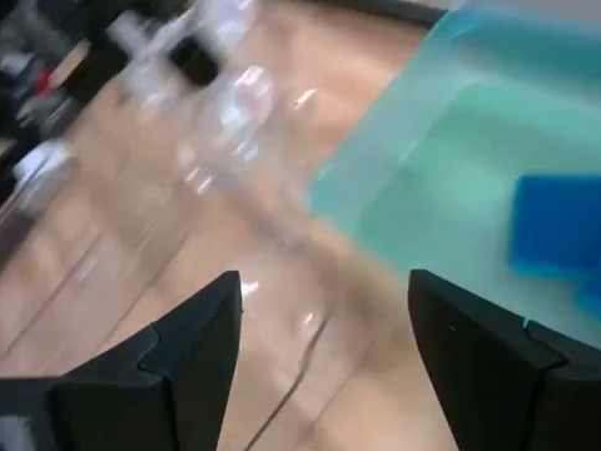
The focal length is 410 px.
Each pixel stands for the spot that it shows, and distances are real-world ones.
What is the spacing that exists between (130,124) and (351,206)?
354 mm

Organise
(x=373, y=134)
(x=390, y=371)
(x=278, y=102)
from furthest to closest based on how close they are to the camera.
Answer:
(x=278, y=102)
(x=373, y=134)
(x=390, y=371)

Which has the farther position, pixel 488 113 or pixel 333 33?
pixel 333 33

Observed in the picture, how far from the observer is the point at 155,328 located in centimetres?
7.4

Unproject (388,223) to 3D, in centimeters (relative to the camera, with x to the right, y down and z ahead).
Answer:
(6.9, -0.2, 31.9)

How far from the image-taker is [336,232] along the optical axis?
1.104 ft

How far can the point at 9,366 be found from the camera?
0.448 meters

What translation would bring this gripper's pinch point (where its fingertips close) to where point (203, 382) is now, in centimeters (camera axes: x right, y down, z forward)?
(-2.7, 1.0, -3.6)

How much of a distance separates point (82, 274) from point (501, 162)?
437 millimetres

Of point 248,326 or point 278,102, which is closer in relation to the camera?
point 248,326

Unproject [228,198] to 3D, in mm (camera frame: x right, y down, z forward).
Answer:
(-72, -27, 405)

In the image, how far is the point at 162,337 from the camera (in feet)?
0.229

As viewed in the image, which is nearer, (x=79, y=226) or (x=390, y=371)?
(x=390, y=371)

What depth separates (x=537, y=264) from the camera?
0.251 m

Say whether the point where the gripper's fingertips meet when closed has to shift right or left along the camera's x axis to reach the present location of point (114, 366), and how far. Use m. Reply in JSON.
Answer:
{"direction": "left", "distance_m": 0.037}

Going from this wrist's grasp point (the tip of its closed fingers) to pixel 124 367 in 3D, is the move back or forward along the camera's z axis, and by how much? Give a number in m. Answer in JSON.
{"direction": "back", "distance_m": 0.050}

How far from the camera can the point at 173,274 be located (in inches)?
15.60

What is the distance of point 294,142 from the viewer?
1.301 ft

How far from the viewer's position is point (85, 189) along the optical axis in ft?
1.715

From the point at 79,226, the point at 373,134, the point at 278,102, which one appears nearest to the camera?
the point at 373,134

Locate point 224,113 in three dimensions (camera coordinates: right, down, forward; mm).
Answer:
(-86, -127, 462)

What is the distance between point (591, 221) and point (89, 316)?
1.464 feet

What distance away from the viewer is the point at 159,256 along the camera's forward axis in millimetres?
414

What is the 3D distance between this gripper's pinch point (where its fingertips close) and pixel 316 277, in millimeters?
220

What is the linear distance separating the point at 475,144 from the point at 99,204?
0.424 meters

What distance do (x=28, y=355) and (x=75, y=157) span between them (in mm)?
270

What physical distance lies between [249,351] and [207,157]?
220mm
